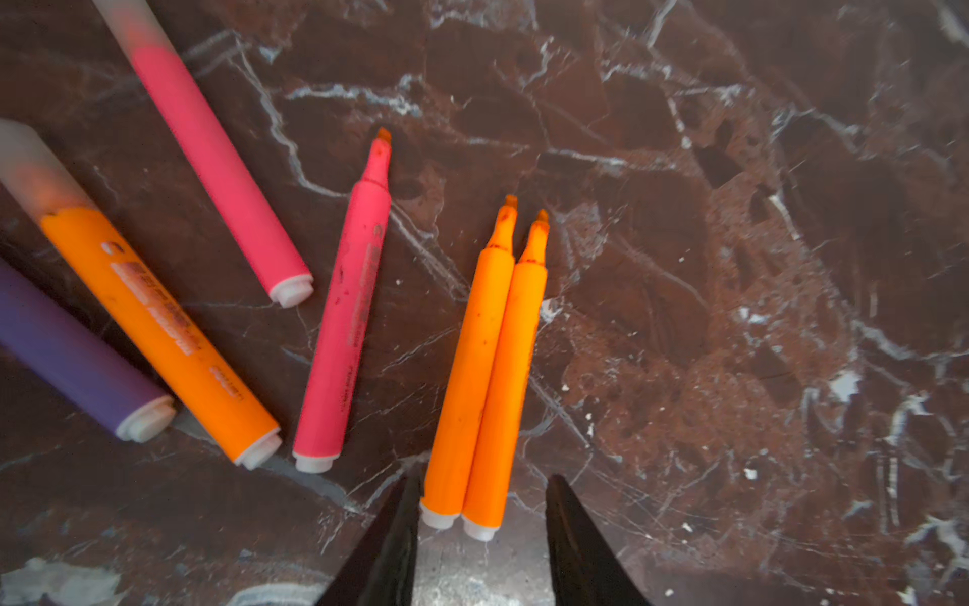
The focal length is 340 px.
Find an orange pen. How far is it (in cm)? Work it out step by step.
Pixel: (486, 497)
Edge pixels: (491, 371), (528, 378)
Size in the image = √((528 − 491)² + (378 − 371)²) = 38 px
True size ≈ 1.4 cm
Distance = focal length × true size / size in the image = 340 × 1.4 / 38 = 12.5 cm
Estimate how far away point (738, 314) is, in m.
0.174
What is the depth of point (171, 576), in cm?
11.0
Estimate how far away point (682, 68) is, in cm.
19.0
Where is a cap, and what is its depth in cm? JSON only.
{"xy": [149, 419], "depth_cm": 10.6}
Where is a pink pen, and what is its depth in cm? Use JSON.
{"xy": [237, 196], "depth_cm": 12.1}
